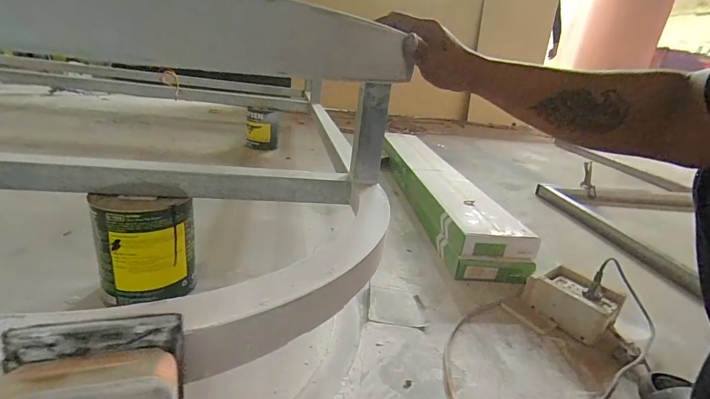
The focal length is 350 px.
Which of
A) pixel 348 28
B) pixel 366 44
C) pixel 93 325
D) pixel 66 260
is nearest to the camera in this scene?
pixel 93 325

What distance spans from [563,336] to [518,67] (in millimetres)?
566

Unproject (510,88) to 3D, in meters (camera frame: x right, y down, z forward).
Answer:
(0.193, -0.138, 0.441)

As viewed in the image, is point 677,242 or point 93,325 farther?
point 677,242

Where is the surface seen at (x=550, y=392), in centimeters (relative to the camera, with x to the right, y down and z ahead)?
(32.4, 32.0, 58.8)

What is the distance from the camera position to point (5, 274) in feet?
2.282

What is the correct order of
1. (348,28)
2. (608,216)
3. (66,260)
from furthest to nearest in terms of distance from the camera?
(608,216) → (66,260) → (348,28)

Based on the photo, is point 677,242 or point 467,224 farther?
point 677,242

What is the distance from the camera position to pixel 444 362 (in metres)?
0.617

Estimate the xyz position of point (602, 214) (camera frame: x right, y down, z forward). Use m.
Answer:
(0.998, 0.061, 1.430)

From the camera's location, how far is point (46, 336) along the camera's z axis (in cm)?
23.2

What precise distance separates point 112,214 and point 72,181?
0.372 feet

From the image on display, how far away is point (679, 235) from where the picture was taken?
4.066ft

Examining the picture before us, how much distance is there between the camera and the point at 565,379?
2.039 feet

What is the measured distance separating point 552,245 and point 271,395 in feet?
3.292

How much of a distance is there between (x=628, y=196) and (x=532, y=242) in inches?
41.13

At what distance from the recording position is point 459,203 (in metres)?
1.023

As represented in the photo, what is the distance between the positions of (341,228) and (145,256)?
55.9cm

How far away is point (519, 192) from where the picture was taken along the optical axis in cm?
157.4

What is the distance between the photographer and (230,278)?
76.7 centimetres

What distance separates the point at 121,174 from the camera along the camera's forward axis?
61.7 centimetres

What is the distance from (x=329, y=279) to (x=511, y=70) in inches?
13.05

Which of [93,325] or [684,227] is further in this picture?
[684,227]
